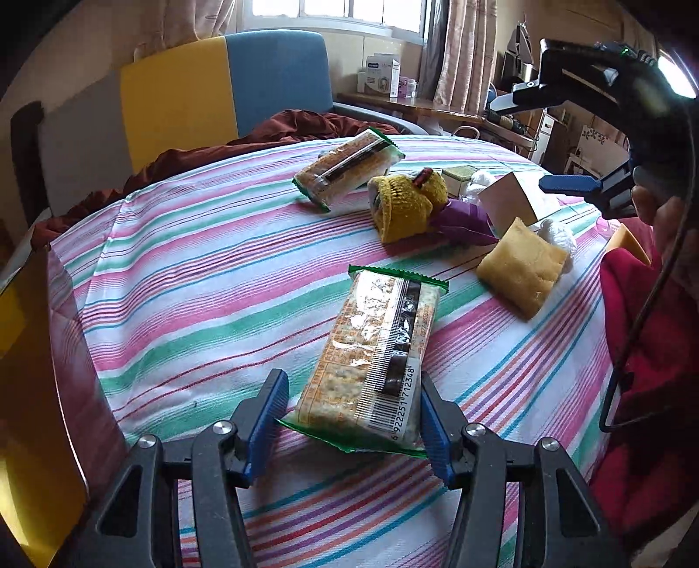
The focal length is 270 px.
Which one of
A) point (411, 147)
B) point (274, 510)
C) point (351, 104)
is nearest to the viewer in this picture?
point (274, 510)

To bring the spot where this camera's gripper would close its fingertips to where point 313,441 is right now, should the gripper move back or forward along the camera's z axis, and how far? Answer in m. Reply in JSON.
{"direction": "back", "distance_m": 0.025}

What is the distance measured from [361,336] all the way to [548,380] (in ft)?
0.403

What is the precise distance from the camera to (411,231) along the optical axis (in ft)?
0.663

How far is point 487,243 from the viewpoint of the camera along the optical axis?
0.637 ft

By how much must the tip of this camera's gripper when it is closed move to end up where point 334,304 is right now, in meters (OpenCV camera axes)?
(-0.007, -0.036, 0.030)

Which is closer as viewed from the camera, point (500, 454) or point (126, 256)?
point (500, 454)

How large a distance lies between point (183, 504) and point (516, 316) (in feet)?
0.730

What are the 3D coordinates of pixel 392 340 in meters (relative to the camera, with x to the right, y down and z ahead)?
(0.019, 0.015, 0.114)

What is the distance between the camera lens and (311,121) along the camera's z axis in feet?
1.735

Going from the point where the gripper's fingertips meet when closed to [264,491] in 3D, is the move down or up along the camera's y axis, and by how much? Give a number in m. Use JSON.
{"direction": "down", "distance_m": 0.043}

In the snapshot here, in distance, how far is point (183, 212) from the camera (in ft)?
0.764

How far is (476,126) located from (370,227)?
3.953ft

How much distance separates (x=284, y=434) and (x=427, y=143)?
1.789 feet

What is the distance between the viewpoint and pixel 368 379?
0.102 meters

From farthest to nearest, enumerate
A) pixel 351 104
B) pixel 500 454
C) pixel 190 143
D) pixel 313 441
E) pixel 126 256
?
pixel 351 104 → pixel 190 143 → pixel 126 256 → pixel 313 441 → pixel 500 454

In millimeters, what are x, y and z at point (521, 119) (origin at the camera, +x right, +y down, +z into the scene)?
(1267, -1359, 1287)

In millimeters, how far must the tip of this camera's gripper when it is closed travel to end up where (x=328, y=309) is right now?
43

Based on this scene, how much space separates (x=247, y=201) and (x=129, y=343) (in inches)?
6.98

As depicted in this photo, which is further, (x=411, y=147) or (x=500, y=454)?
(x=411, y=147)

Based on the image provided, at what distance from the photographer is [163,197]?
0.263m

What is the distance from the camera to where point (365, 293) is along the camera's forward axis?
0.438 ft

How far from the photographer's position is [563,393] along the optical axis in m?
0.120

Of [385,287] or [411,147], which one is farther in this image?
[411,147]

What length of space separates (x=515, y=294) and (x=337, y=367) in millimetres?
134

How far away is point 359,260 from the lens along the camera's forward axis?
0.191 m

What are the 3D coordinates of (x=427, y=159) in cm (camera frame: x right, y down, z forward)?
(13.0, -23.7, 37.3)
